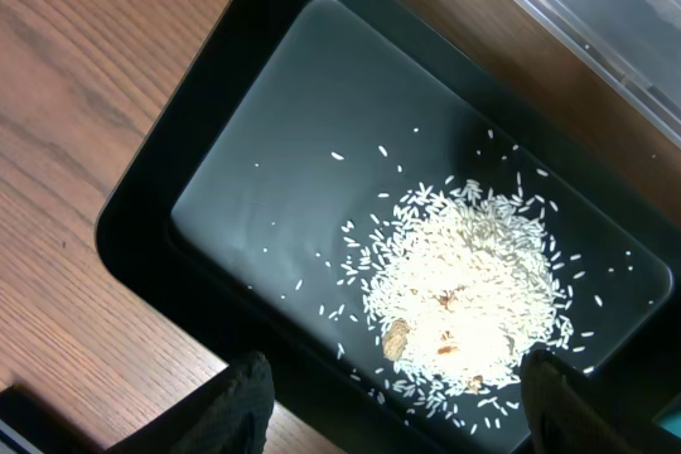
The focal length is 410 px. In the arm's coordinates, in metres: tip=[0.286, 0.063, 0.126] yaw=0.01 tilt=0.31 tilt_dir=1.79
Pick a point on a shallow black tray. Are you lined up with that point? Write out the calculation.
Shallow black tray: pixel (346, 90)
Going straight down, the gripper lands at: (407, 253)
Gap right in the image ≈ -0.033 m
Gap up in the image ≈ 0.086 m
Image right, in the arm's axes = (cos(yaw), sin(yaw)) = (cos(0.01), sin(0.01)) = (1.000, 0.010)
Image up, in the arm's axes = (-sin(yaw), cos(yaw)) = (-0.010, 1.000)
Move = gap right * image right + gap up * image up = -0.033 * (1.000, 0.010) + 0.086 * (-0.010, 1.000) = (-0.034, 0.086) m
Target = tip + move = (0.286, 0.063) + (-0.034, 0.086) = (0.252, 0.149) m
Distance to move = sqrt((-0.034)^2 + 0.086^2) = 0.092 m
Lined up (within 0.02 m)? 0.092 >= 0.02, so no
